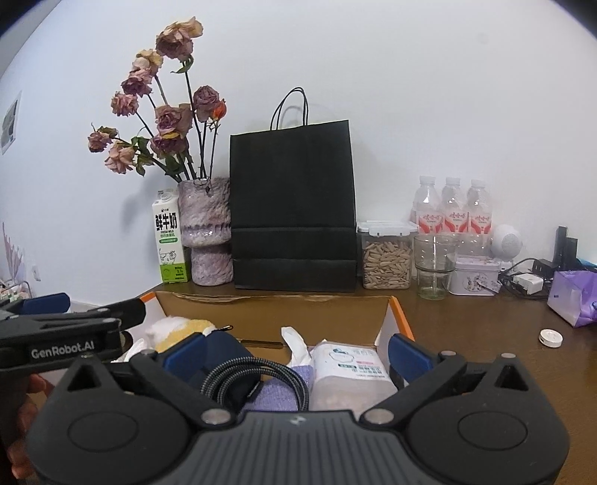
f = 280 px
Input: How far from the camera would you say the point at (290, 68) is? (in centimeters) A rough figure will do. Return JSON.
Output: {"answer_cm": 54}
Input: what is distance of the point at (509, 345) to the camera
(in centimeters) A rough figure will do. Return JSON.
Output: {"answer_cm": 29}
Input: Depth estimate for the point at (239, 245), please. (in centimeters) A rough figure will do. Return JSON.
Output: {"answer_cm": 57}
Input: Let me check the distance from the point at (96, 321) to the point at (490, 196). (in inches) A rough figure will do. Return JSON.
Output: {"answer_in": 28}
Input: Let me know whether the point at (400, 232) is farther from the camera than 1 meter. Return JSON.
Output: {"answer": false}
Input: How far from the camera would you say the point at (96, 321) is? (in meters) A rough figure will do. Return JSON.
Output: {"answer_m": 0.12}
